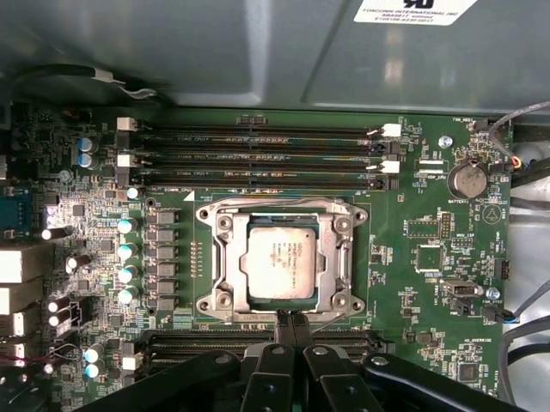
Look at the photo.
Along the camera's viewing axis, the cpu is 202 millimetres out.
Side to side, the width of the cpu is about 44 millimetres.
